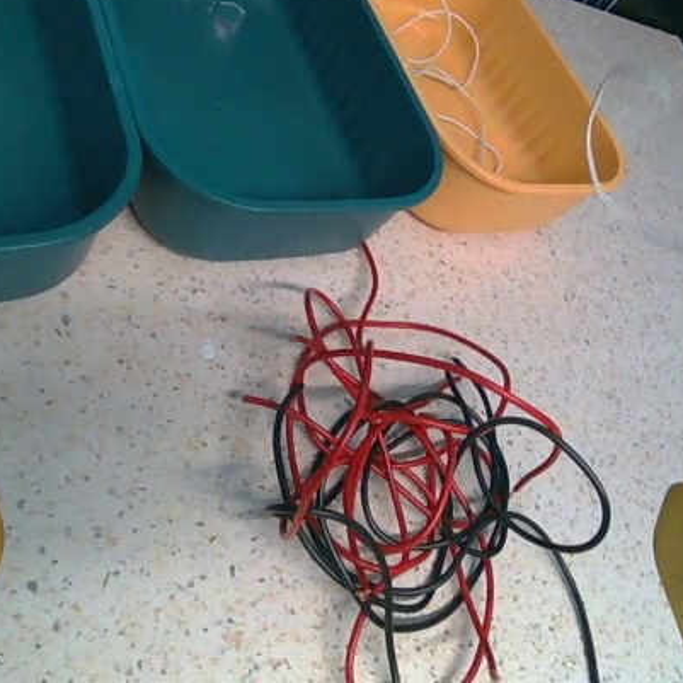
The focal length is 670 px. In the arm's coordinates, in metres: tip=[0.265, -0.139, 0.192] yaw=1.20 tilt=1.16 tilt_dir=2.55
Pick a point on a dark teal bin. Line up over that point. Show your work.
Dark teal bin: pixel (285, 128)
Where the gripper would land: (92, 655)
Offset right in the picture ≈ 0.054 m
Offset up in the picture ≈ 0.283 m
Picture right, in the arm's axes = (cos(yaw), sin(yaw)) = (cos(1.20), sin(1.20)) = (0.362, 0.932)
Picture up, in the arm's axes = (-sin(yaw), cos(yaw)) = (-0.932, 0.362)
Move = offset right × picture right + offset up × picture up = 0.054 × (0.362, 0.932) + 0.283 × (-0.932, 0.362) = (-0.244, 0.153) m
New position = tip + move = (0.265, -0.139) + (-0.244, 0.153) = (0.021, 0.014) m
Distance to move = √((-0.244)² + 0.153²) = 0.288 m
Lined up to begin with (within 0.02 m)? 0.288 ≥ 0.02, so no
